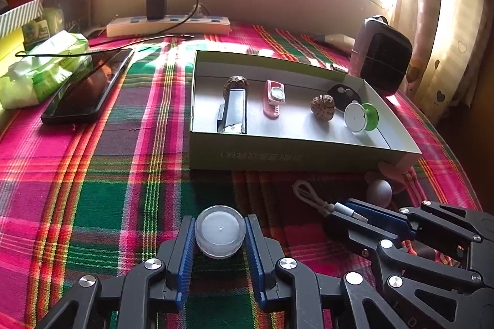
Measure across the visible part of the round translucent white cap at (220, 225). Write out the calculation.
Real span: about 2.9 cm
Edges: (220, 205), (220, 259)
Span in the image = 259 - 205 = 54 px
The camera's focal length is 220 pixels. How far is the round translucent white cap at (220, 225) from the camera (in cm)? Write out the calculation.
Distance = focal length * real span / span in the image = 220 * 2.9 / 54 = 11.8 cm
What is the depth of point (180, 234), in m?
0.10
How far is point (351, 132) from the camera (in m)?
0.22
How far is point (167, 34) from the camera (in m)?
0.36
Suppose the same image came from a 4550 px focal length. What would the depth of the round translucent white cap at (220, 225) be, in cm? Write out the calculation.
Distance = focal length * real span / span in the image = 4550 * 2.9 / 54 = 244.4 cm
